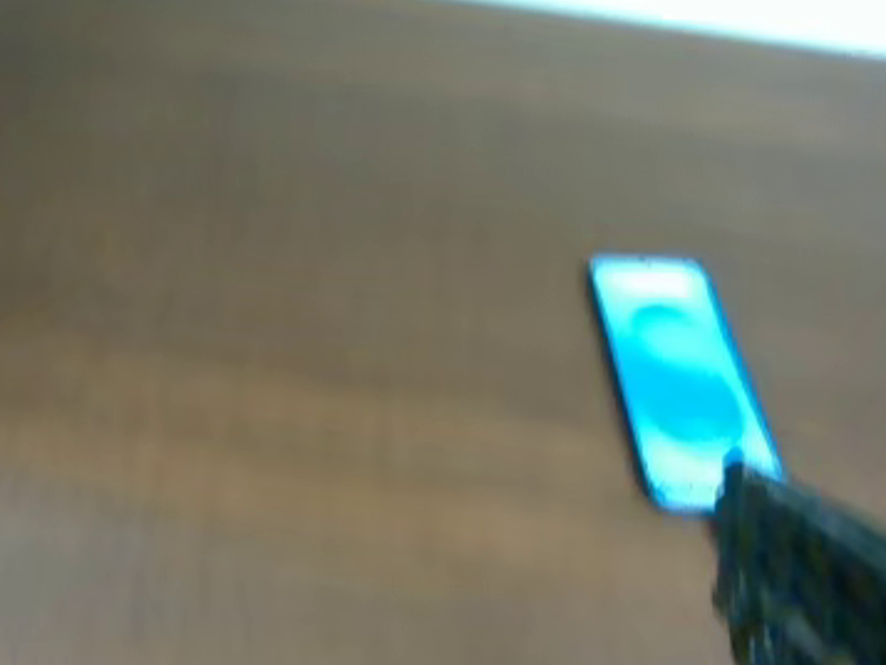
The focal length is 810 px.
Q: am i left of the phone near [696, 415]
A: yes
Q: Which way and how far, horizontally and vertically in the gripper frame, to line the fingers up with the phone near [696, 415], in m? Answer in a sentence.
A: It's 0.189m right and 0.210m down.
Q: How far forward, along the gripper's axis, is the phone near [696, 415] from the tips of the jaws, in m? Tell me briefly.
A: 0.277m more.
